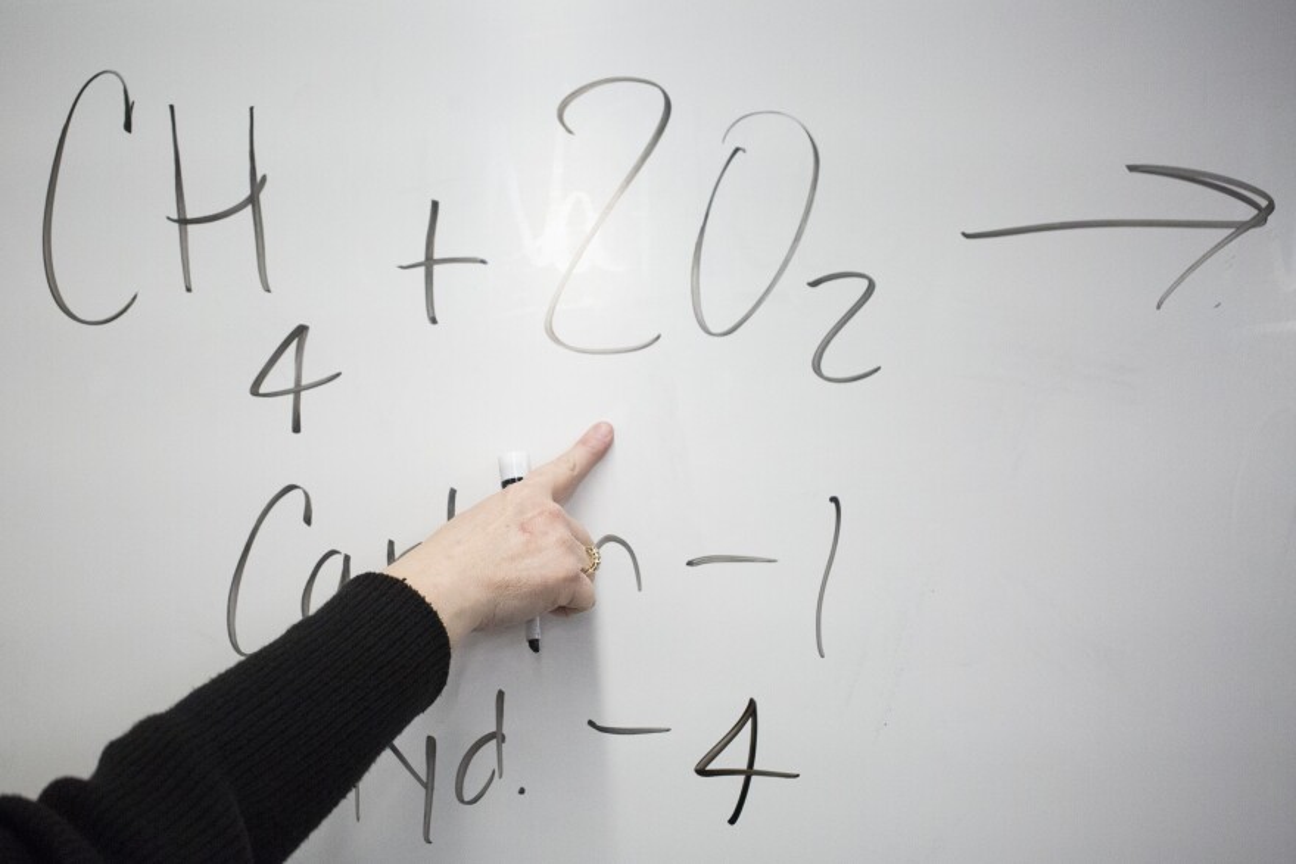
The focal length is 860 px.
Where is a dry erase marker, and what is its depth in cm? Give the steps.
Location: (508, 479)
Opposite edges: (511, 452), (536, 652)
Size in pixels = √((536 - 511)² + (652 - 452)²) = 202 px
Actual size ≈ 12.2 cm
Distance = focal length × actual size / size in pixels = 860 × 12.2 / 202 = 51.9 cm
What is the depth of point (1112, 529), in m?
0.538
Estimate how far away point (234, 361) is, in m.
0.534
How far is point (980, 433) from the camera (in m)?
0.537
